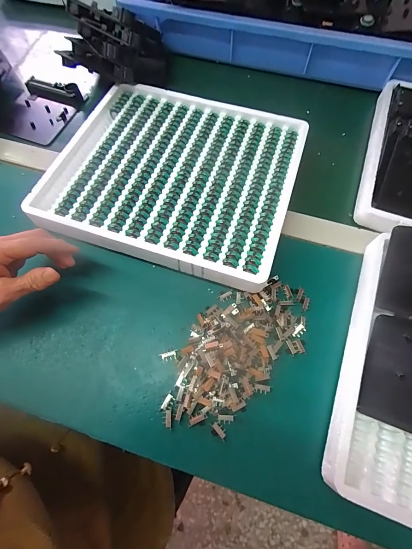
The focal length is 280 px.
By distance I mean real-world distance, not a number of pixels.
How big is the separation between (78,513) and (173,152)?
45.5cm

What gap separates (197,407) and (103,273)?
0.20 metres

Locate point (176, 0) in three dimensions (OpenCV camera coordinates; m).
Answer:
(-0.048, -0.447, 0.458)

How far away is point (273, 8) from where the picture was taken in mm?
450

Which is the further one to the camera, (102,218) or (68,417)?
(102,218)

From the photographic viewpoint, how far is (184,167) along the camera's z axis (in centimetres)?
39.6

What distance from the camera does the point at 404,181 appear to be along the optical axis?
1.208 ft

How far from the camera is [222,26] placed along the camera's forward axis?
466 millimetres

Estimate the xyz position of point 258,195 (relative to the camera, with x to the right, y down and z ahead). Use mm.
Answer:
(71, -106, 376)

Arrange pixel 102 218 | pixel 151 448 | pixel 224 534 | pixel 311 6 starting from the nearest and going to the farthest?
pixel 151 448 → pixel 102 218 → pixel 311 6 → pixel 224 534

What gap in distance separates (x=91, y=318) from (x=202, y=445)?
7.53 inches

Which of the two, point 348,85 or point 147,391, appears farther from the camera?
point 348,85

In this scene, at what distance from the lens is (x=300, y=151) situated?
0.41m

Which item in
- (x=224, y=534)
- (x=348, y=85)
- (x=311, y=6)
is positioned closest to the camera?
(x=311, y=6)

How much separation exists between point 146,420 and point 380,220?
14.67 inches

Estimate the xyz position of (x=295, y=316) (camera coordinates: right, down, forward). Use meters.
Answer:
(0.108, 0.050, 0.338)

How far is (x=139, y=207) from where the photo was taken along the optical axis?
0.37 meters

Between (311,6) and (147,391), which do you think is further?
(311,6)

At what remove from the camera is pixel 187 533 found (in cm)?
85.8

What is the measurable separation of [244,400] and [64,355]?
0.21 metres

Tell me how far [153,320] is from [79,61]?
469 millimetres

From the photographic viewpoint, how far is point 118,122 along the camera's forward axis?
43.9 cm

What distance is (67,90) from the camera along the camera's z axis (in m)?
0.49
